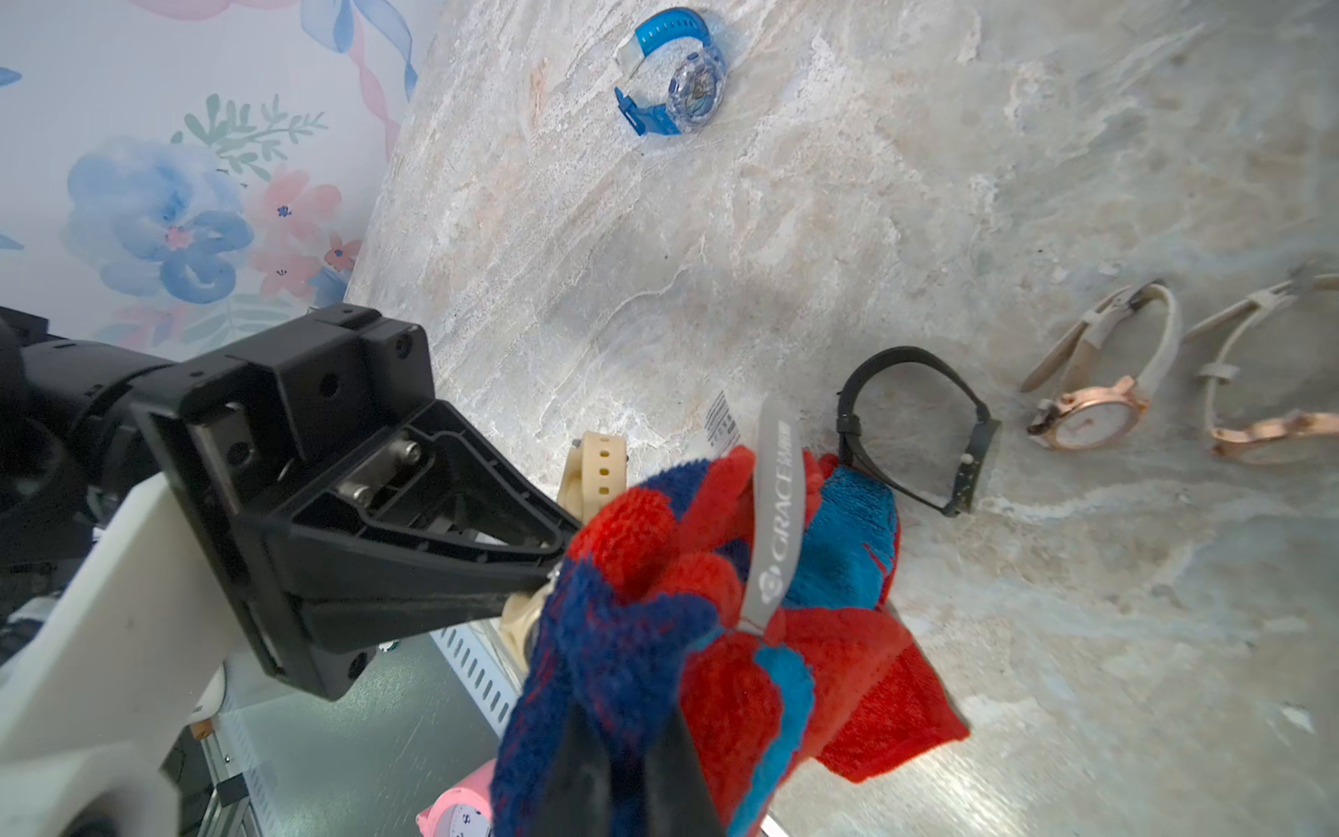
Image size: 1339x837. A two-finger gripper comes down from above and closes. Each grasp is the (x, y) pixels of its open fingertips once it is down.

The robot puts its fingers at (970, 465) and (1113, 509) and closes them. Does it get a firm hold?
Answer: No

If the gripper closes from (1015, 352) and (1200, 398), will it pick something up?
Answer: Yes

